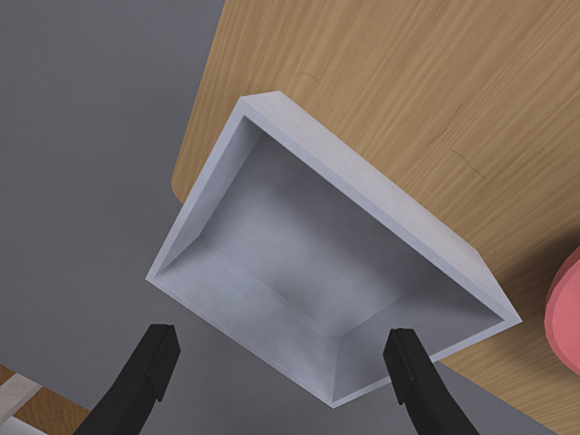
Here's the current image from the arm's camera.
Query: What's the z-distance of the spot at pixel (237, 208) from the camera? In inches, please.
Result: Approx. 6.8 in.
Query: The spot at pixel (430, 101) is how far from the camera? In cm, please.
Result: Approx. 12.3 cm.
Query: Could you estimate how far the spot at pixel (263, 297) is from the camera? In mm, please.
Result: Approx. 188 mm.
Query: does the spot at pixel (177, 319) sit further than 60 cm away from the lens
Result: No.
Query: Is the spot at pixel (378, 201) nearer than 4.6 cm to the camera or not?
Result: No.
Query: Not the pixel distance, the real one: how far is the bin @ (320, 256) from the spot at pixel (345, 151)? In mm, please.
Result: Approx. 74 mm.
